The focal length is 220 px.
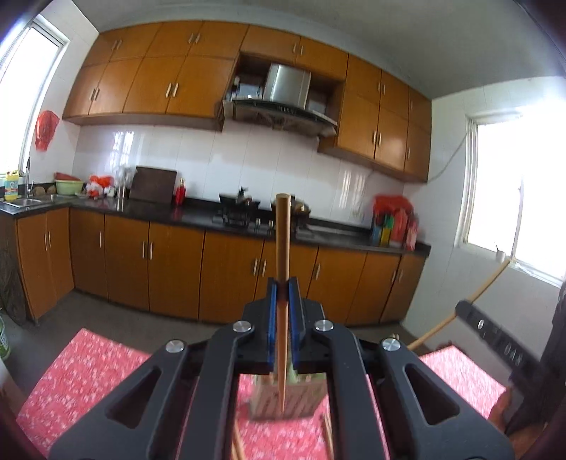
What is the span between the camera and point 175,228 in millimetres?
1231

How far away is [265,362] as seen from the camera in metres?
0.064

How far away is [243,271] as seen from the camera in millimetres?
1387

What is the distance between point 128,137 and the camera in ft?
4.945

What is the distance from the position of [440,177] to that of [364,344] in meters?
2.264

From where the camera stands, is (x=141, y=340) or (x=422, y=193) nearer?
(x=141, y=340)

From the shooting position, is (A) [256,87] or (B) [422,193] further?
(B) [422,193]

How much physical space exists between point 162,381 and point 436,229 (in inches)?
86.93

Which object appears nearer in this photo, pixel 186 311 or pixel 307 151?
pixel 186 311

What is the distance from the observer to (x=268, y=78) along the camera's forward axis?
4.600 ft

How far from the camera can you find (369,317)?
1724mm

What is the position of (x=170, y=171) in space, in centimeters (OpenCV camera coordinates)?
(-95.0, -50.9, 162.3)

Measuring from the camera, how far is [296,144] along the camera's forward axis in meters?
1.859

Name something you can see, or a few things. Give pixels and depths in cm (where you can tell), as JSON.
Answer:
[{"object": "wooden chopstick", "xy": [283, 241], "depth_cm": 10.6}, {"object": "perforated utensil holder", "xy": [304, 400], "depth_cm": 28.5}, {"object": "red floral tablecloth", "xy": [88, 381]}]

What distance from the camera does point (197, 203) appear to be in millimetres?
1742

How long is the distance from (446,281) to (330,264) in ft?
3.686

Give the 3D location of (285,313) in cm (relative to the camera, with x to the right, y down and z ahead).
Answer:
(0.2, 4.6, 11.6)

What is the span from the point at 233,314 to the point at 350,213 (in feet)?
4.720
